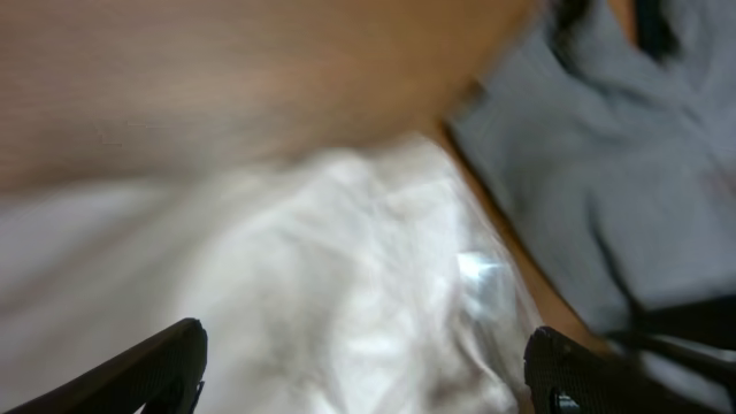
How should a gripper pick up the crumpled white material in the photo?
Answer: Gently pinch a raised fold
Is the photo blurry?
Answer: Yes, most of the scene looks blurred.
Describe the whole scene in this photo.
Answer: Crumpled white material lies on a brown surface, with grey, fabric-like material at the upper right. Two black gripper fingers reach in from the bottom edge, and the view is quite blurry.
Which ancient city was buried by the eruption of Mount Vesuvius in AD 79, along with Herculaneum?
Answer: Pompeii
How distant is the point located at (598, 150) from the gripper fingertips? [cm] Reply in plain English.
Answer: The point located at (598, 150) is located 36.5 centimetres from the end effector's fingertips.
